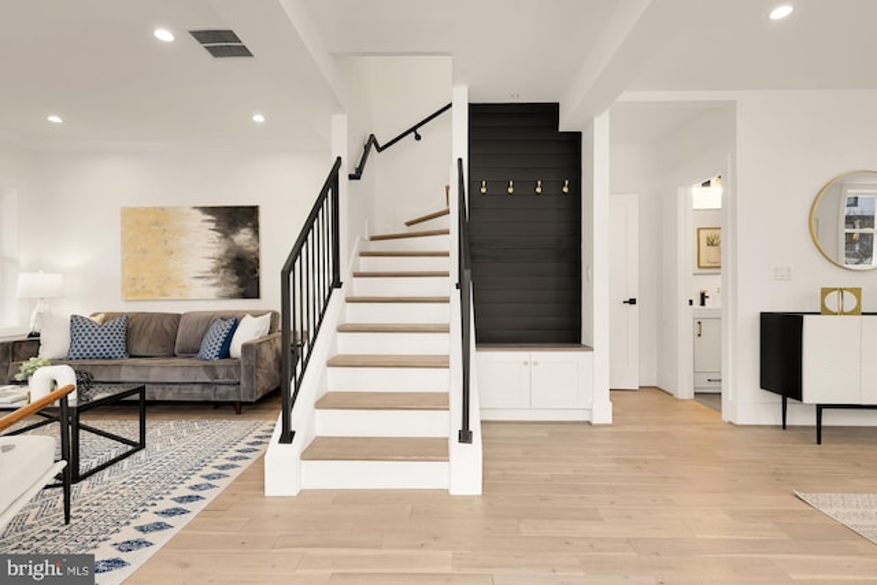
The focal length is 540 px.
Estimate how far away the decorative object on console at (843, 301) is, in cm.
413.7
